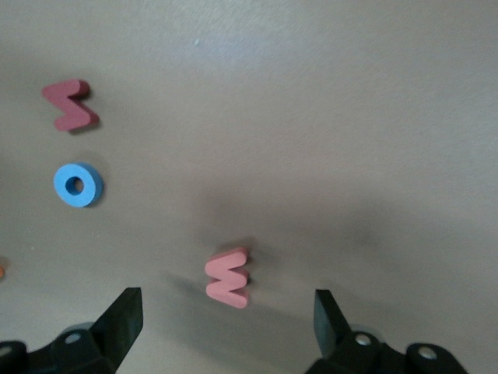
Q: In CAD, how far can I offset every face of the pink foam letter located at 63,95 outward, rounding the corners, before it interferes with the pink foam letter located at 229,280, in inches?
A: 4 inches
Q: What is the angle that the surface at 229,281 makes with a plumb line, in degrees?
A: 88 deg
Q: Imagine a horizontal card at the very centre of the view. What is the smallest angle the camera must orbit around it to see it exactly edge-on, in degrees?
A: 76 deg
